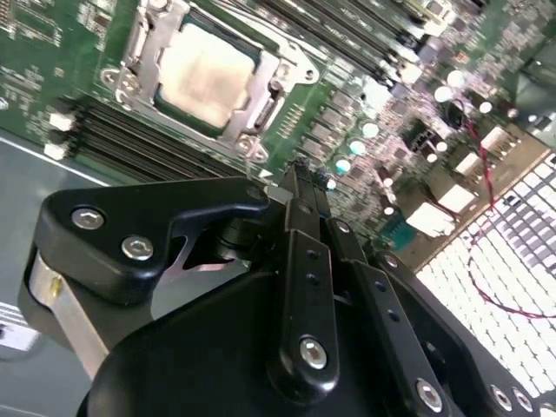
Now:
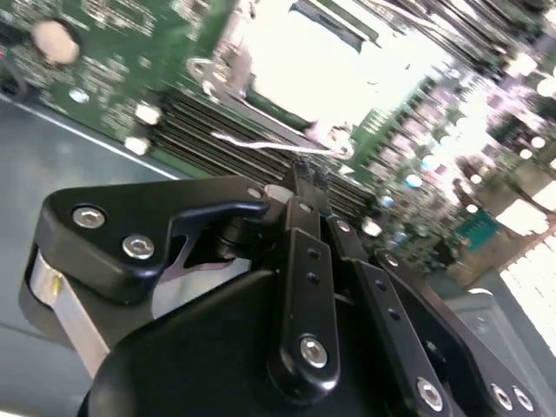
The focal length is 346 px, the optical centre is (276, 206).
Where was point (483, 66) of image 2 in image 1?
[379, 73]
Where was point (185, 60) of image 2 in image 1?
[96, 69]
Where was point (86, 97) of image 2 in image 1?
[5, 104]
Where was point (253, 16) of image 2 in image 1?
[153, 28]
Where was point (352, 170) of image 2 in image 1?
[270, 174]
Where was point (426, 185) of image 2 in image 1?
[345, 188]
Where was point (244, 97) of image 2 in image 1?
[155, 105]
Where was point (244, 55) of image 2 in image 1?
[150, 65]
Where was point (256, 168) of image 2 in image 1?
[178, 172]
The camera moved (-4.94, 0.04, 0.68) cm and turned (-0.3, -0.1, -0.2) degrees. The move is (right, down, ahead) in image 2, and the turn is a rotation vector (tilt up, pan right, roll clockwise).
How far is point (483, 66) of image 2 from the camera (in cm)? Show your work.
In image 1: (379, 73)
Lens distortion: small
Without the rotation = (379, 73) rotated by (0.3, 0.1, 0.2) degrees = (380, 71)
Shift in x = 380 − 483 = -103 px
Pixels from centre = 380 − 276 = 104 px
Depth = (focal length × move right − pixels from centre × move ahead) ÷ shift = (346 × (-4.94) − 104 × 0.68) ÷ (-103) = (-1709.24 − 70.72) ÷ (-103) = -1779.96 ÷ (-103) = 17.3 cm
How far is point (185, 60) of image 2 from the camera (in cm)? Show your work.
In image 1: (96, 69)
Lens distortion: small
Without the rotation = (96, 69) rotated by (0.3, 0.1, 0.2) degrees = (97, 66)
Shift in x = 97 − 185 = -88 px
Pixels from centre = 97 − 276 = -179 px
Depth = (focal length × move right − pixels from centre × move ahead) ÷ shift = (346 × (-4.94) − (-179) × 0.68) ÷ (-88) = (-1709.24 − (-121.72)) ÷ (-88) = -1587.52 ÷ (-88) = 18.0 cm
